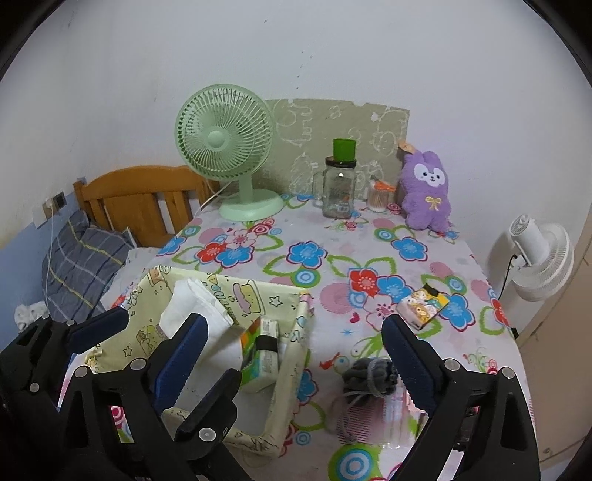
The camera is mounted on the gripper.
Does the purple plush at pixel (425, 189) sit beyond the 10 inches mark from the camera? Reply YES or NO.
YES
Estimate how far from the lens the green-and-orange tissue pack at pixel (259, 359) is. (in inches) Just the number.
7.8
Can you tell how much farther the camera is from the small cartoon tissue pack at pixel (423, 305) than from the yellow cartoon-print fabric basket at pixel (293, 355) (inches)? Just the number.
4.7
Which is closest to the camera between the folded white cloth at pixel (195, 303) and pixel (356, 351)?
folded white cloth at pixel (195, 303)
